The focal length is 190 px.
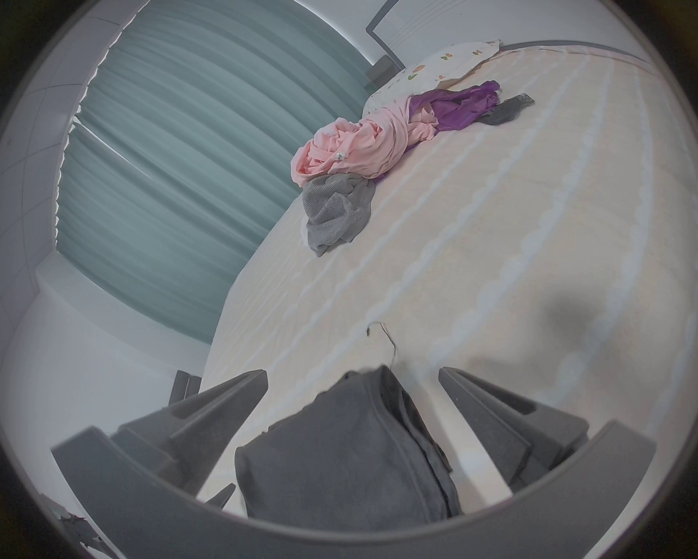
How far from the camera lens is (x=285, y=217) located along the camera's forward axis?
3.237ft

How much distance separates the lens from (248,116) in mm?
925

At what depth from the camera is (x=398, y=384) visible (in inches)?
5.39

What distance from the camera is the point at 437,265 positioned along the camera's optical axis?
6.62 inches

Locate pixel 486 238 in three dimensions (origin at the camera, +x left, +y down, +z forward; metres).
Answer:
(-0.121, -0.036, 0.142)

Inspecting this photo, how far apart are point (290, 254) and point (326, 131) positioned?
13.36 inches

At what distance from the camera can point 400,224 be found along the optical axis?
237mm

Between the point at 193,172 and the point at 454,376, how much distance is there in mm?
1726

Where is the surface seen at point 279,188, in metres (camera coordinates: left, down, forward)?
(0.521, -0.686, 1.284)

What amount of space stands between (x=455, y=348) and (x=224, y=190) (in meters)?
1.62

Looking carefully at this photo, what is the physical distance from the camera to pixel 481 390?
0.200ft

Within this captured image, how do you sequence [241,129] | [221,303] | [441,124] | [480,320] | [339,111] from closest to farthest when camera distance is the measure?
[480,320], [441,124], [241,129], [339,111], [221,303]

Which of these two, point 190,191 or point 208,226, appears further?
point 208,226

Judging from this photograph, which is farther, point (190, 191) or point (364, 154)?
point (190, 191)

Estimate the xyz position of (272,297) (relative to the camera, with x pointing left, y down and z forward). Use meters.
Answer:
(0.191, 0.043, 0.455)

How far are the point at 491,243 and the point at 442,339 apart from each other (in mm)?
91

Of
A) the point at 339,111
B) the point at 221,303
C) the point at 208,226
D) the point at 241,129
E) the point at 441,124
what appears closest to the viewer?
the point at 441,124

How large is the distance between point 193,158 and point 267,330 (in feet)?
4.84

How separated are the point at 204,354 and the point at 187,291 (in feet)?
3.03

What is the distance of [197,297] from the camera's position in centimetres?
164.5

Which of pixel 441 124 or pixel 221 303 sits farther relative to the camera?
pixel 221 303

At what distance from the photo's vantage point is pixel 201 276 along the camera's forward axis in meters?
1.52

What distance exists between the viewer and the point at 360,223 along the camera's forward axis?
0.30 metres
